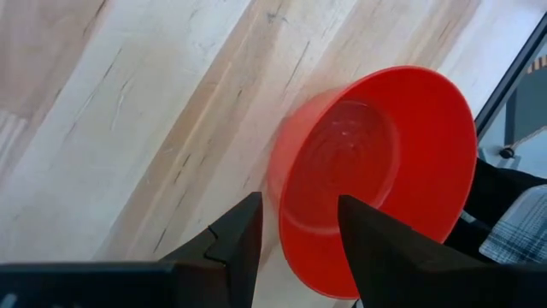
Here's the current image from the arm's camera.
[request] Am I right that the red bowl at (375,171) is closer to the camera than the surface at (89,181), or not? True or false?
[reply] False.
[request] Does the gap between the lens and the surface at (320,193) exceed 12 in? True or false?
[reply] False.
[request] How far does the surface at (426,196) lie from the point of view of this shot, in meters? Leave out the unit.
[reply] 0.181
